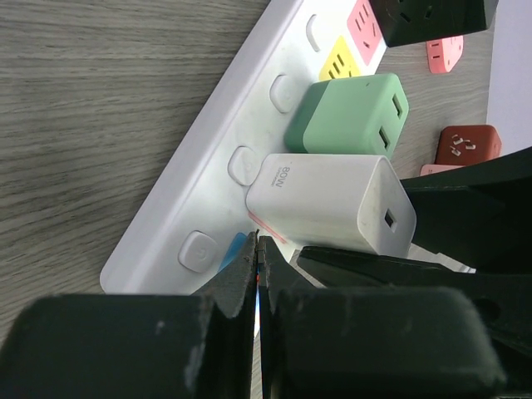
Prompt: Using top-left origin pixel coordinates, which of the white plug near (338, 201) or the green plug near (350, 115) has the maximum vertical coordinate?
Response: the white plug

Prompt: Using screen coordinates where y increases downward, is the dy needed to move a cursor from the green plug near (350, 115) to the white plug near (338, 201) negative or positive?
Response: positive

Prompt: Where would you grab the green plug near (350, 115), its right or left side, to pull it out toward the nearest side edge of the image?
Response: right

